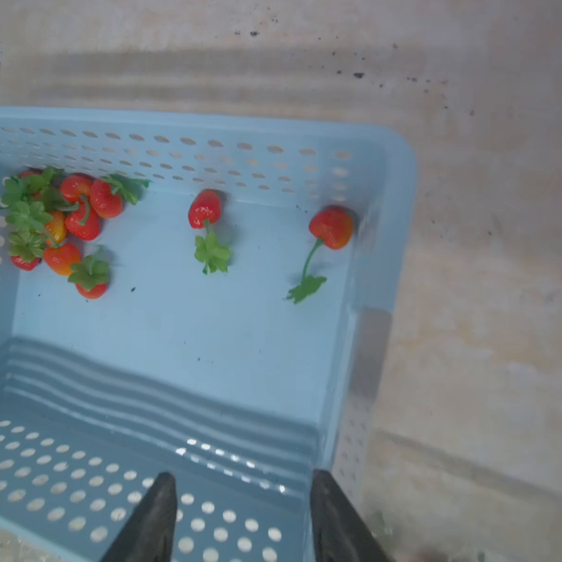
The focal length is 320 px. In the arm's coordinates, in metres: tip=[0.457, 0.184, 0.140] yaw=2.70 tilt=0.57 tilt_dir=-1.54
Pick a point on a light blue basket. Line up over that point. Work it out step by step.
Light blue basket: at (208, 381)
Where the gripper would land: (296, 382)
Error right in the picture ≈ -0.062 m
Error up in the picture ≈ -0.005 m
Picture right, in the arm's axes = (cos(yaw), sin(yaw)) = (cos(2.70), sin(2.70)) = (-0.904, 0.427)
Picture up, in the arm's axes = (-sin(yaw), cos(yaw)) = (-0.427, -0.904)
Move = error right · picture right + error up · picture up = -0.062 · (-0.904, 0.427) + (-0.005) · (-0.427, -0.904) = (0.058, -0.022) m
Target = tip + move = (0.457, 0.184) + (0.058, -0.022) = (0.515, 0.162) m
Length of the move = √(0.058² + (-0.022)²) = 0.062 m
Lined up already (within 0.02 m)? 0.062 ≥ 0.02, so no
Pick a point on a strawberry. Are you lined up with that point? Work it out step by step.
Strawberry: at (333, 223)
Where the gripper would land: (296, 382)
Error right in the picture ≈ 0.023 m
Error up in the picture ≈ 0.092 m
Picture right, in the arm's axes = (cos(yaw), sin(yaw)) = (cos(2.70), sin(2.70)) = (-0.904, 0.427)
Picture up, in the arm's axes = (-sin(yaw), cos(yaw)) = (-0.427, -0.904)
Move = error right · picture right + error up · picture up = 0.023 · (-0.904, 0.427) + 0.092 · (-0.427, -0.904) = (-0.060, -0.073) m
Target = tip + move = (0.457, 0.184) + (-0.060, -0.073) = (0.397, 0.111) m
Length of the move = √((-0.060)² + (-0.073)²) = 0.094 m
Lined up (within 0.02 m)? 0.094 ≥ 0.02, so no
